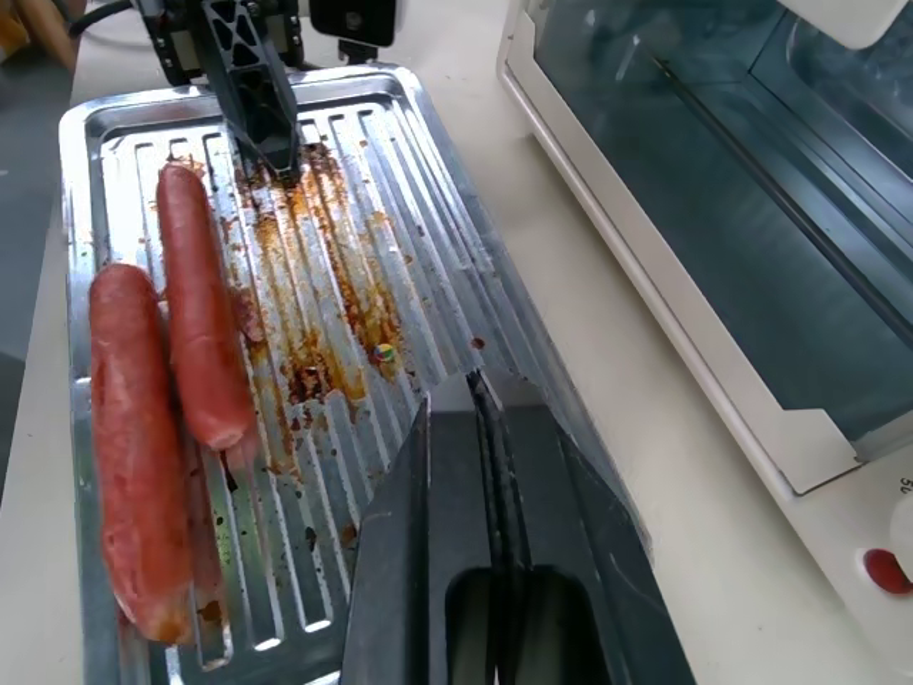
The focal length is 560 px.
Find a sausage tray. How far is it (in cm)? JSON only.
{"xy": [373, 277], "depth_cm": 24.8}
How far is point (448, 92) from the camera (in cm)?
36.8
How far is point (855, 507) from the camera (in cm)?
17.6
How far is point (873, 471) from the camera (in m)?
0.170
